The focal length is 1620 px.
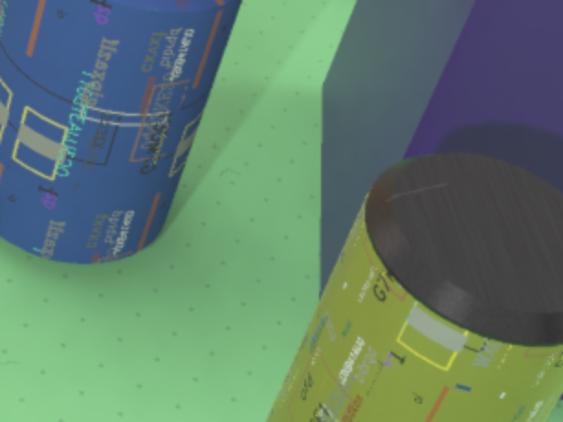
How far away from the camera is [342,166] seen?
0.505 m

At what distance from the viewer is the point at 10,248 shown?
18.47 inches

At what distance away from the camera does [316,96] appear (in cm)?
56.9

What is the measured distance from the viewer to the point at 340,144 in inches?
20.31

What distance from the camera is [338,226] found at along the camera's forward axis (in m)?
0.489

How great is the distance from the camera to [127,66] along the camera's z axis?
41.7 centimetres

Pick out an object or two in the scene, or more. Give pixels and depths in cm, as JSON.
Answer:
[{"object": "jar", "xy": [109, 39], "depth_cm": 41.1}]
